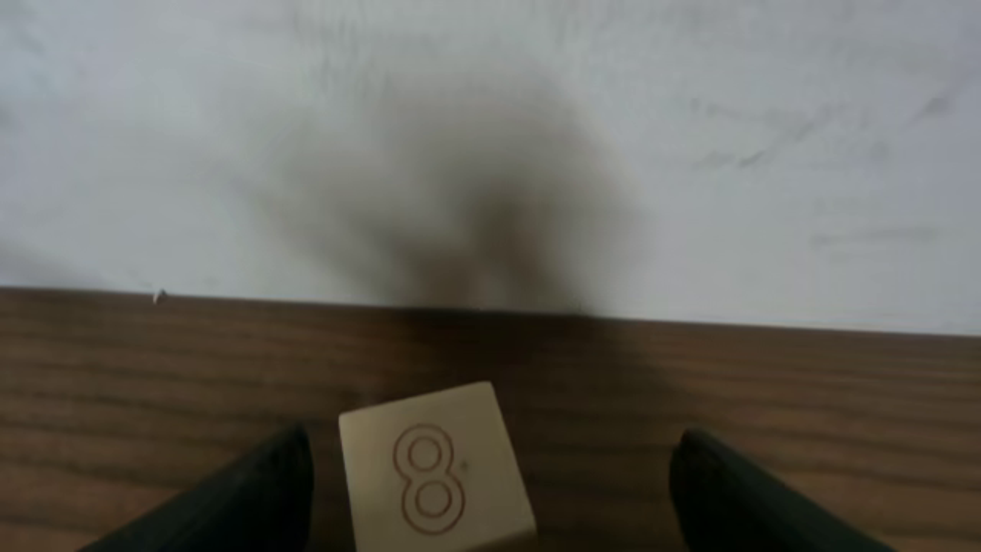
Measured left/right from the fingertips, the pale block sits 1 cm left.
